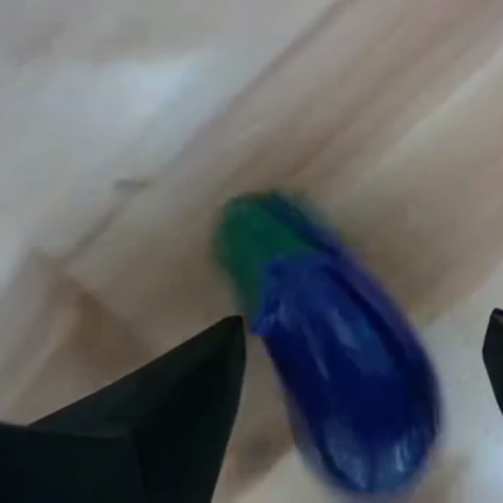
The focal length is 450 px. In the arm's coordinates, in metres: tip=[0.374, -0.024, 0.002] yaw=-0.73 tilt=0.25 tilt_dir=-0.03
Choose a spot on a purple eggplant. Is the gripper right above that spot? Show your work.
Purple eggplant: pixel (337, 355)
Spot straight below the gripper: (362, 335)
Gap right in the image: about -0.010 m
Gap up in the image: about 0.003 m
Image right, in the arm's axes = (cos(yaw), sin(yaw)) = (cos(-0.73), sin(-0.73)) = (0.745, -0.667)
Image up, in the arm's axes = (-sin(yaw), cos(yaw)) = (0.667, 0.745)
Move = gap right * image right + gap up * image up = -0.010 * (0.745, -0.667) + 0.003 * (0.667, 0.745) = (-0.005, 0.009) m
Goal = tip + move = (0.374, -0.024) + (-0.005, 0.009) = (0.369, -0.015) m
Distance to move = sqrt((-0.005)^2 + 0.009^2) = 0.010 m
Lined up (within 0.02 m)? 0.010 < 0.02, so yes
